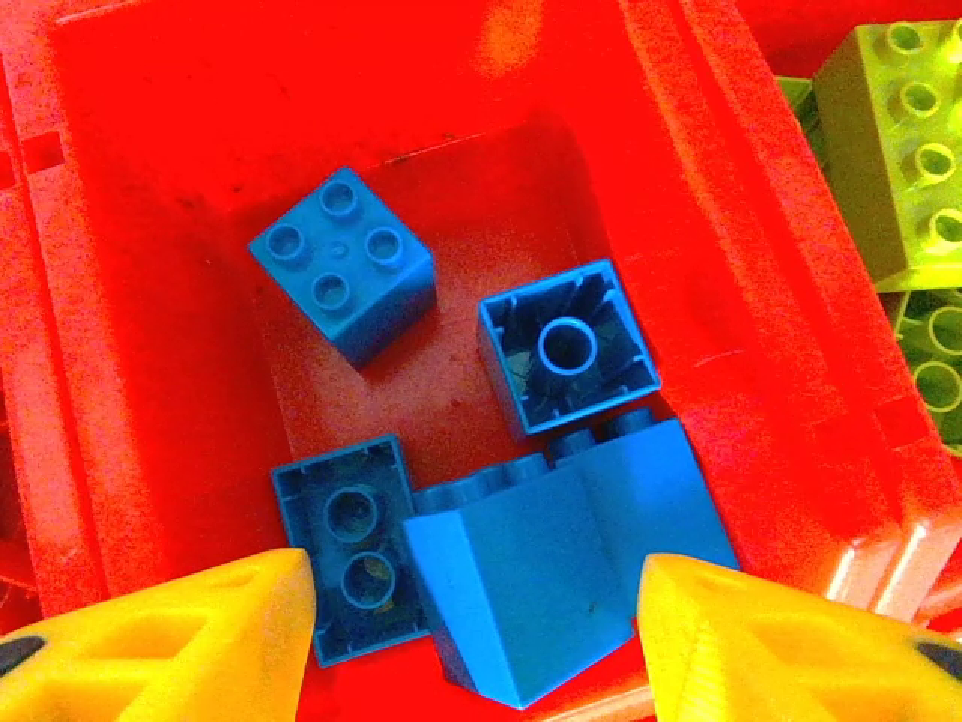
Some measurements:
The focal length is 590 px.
The large sloped blue brick located at (564, 579) is positioned to the gripper's right.
The large sloped blue brick located at (564, 579) appears at a camera distance of 12cm.
